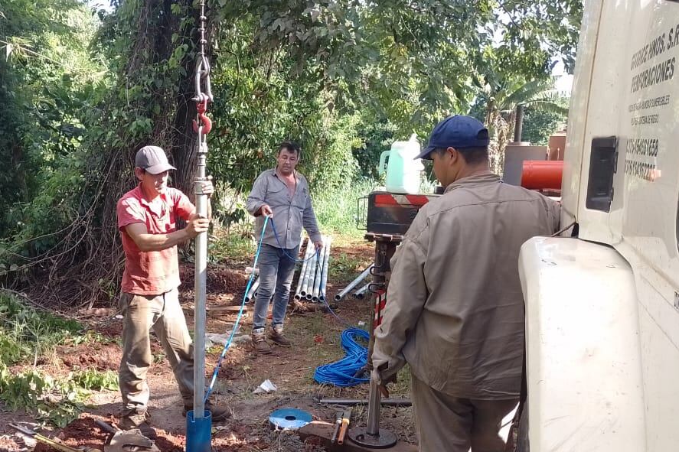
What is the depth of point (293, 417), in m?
5.438
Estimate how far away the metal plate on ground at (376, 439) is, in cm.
482.4
